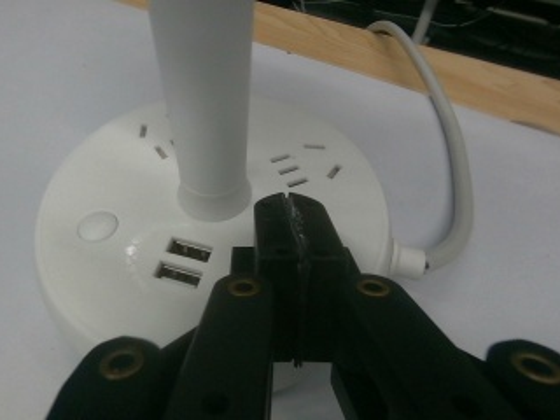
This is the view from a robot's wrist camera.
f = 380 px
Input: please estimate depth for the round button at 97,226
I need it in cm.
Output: About 11 cm.
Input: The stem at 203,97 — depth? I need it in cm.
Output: About 9 cm.
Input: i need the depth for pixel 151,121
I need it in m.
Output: About 0.15 m.
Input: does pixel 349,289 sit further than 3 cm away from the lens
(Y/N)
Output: Y.
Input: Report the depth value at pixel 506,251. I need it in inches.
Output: About 6 in.
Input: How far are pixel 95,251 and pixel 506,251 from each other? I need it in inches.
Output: About 6 in.
